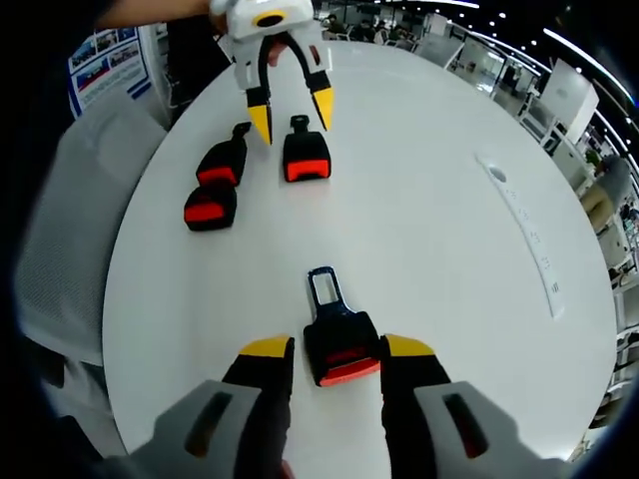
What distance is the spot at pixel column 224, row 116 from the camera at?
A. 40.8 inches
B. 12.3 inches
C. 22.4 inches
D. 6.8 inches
B. 12.3 inches

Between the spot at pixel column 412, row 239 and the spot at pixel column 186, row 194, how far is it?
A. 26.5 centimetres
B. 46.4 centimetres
A. 26.5 centimetres

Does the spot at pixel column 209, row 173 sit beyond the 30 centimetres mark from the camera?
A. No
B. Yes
A. No

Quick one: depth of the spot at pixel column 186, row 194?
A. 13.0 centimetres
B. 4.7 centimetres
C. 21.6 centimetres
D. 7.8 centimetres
C. 21.6 centimetres

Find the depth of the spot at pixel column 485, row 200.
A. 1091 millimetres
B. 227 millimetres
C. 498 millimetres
B. 227 millimetres

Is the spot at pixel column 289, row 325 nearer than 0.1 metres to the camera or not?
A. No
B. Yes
A. No

